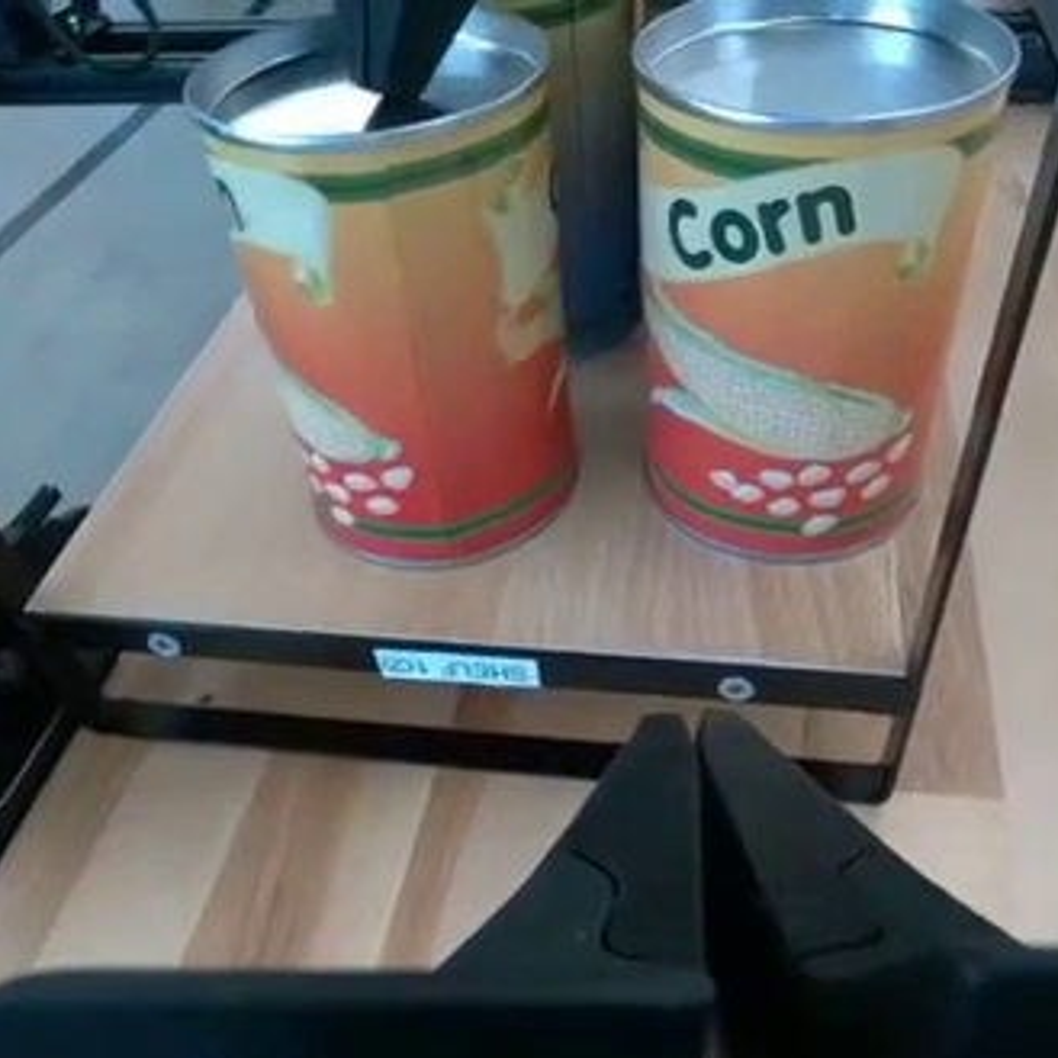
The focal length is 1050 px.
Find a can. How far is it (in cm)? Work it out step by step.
Pixel: (821, 101)
Edges: (644, 279), (963, 279)
Apparent size = 963 - 644 = 319 px
Physical size ≈ 6.0 cm
Distance from the camera = focal length * physical size / apparent size = 1050 * 6.0 / 319 = 19.7 cm
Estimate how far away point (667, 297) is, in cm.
20.4
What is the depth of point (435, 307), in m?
0.196
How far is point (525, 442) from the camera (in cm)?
22.9
